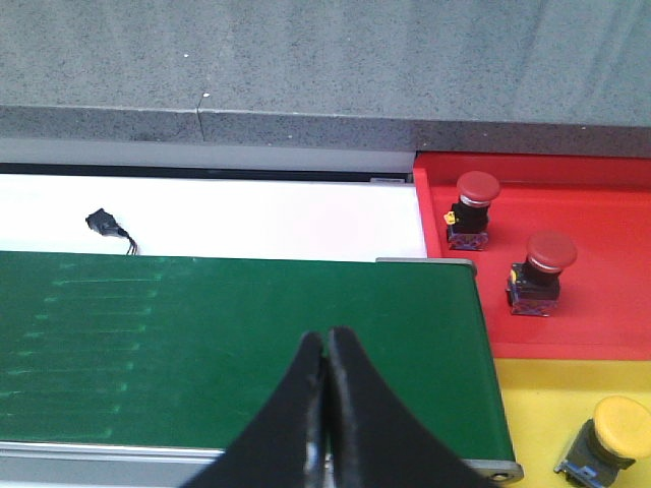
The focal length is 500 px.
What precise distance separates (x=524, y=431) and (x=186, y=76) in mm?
463

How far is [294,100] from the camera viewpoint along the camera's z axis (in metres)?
0.510

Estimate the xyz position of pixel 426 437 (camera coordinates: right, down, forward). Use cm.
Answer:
(1.4, 2.9, 7.1)

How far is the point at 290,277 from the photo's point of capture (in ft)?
1.260

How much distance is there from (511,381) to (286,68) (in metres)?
0.389

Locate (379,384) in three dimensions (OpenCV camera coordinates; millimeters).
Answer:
(9, 27, 88)

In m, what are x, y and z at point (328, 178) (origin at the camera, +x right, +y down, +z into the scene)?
(-0.001, -0.063, 0.570)

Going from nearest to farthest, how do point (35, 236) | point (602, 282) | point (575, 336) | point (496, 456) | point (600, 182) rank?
point (496, 456) < point (575, 336) < point (602, 282) < point (35, 236) < point (600, 182)

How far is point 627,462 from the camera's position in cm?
30.6

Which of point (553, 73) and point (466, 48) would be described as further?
point (466, 48)

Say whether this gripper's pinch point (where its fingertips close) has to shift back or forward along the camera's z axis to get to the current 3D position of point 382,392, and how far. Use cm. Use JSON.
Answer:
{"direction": "back", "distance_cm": 3.3}

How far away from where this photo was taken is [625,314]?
17.38 inches

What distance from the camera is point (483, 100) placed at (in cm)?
51.1

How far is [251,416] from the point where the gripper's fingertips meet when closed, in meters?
0.216

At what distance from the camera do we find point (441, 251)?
0.461 metres

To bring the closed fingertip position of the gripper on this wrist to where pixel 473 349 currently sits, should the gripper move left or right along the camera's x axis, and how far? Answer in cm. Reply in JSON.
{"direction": "right", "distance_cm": 9.9}

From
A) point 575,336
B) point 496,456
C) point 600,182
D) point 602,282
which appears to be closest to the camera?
point 496,456

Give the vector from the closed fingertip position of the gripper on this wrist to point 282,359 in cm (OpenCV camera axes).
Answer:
(-3.2, 5.4, 22.1)

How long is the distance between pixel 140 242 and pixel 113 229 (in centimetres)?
3.1

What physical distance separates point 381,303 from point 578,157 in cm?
29.1

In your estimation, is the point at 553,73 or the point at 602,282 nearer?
the point at 602,282

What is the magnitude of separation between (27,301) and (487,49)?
1.743 ft

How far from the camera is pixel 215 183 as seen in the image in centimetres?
56.1

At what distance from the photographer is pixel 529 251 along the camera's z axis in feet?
1.309

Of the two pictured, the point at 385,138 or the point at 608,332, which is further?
the point at 385,138

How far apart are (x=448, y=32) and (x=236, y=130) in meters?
0.300

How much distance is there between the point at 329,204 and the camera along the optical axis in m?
0.540
